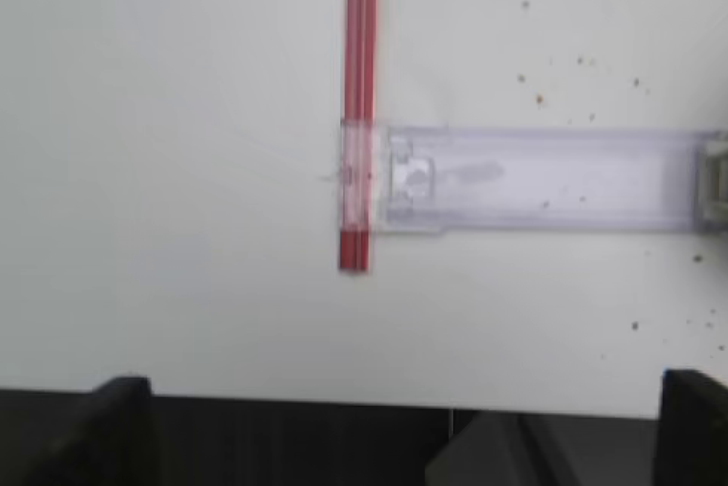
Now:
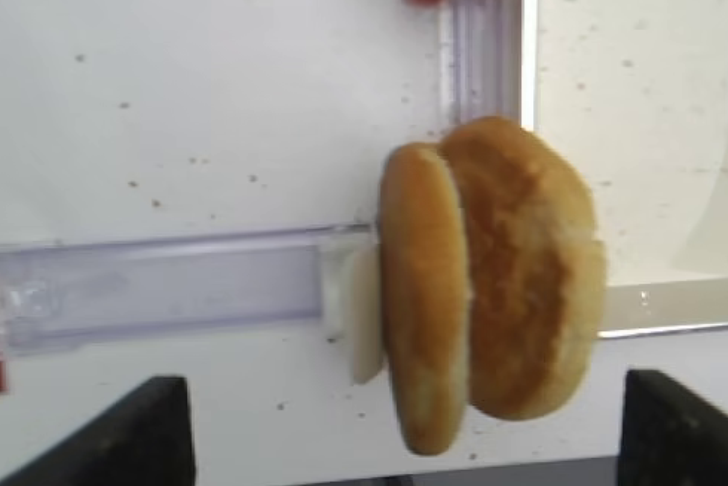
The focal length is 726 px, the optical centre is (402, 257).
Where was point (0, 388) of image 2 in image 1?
[364, 268]
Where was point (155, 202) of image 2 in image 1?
[539, 98]
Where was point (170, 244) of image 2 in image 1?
[549, 138]
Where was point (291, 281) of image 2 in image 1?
[662, 189]
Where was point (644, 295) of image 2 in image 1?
out of view
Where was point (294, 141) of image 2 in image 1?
[685, 48]
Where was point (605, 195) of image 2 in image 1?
out of view
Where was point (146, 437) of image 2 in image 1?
on the gripper
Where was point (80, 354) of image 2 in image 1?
[445, 242]
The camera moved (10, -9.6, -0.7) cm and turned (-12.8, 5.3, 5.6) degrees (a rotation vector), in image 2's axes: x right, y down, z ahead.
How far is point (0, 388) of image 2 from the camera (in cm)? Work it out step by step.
In image 1: (364, 268)
Lens distortion: small
Without the rotation = (364, 268) rotated by (12.8, -5.3, -5.6) degrees = (288, 110)
Shift in x = 288 - 0 = 288 px
Pixels from centre = 288 - 402 = -114 px
Depth = (focal length × move right - pixels from centre × move ahead) / shift = (726 × 10 - (-114) × (-0.7)) / 288 = (7260 - 79.8) / 288 = 7180.2 / 288 = 24.9 cm
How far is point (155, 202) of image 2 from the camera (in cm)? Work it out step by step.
In image 1: (539, 98)
Lens distortion: small
Without the rotation = (539, 98) rotated by (12.8, -5.3, -5.6) degrees = (453, -91)
Shift in x = 453 - 155 = 298 px
Pixels from centre = 453 - 402 = 51 px
Depth = (focal length × move right - pixels from centre × move ahead) / shift = (726 × 10 - 51 × (-0.7)) / 298 = (7260 - (-35.7)) / 298 = 7295.7 / 298 = 24.5 cm
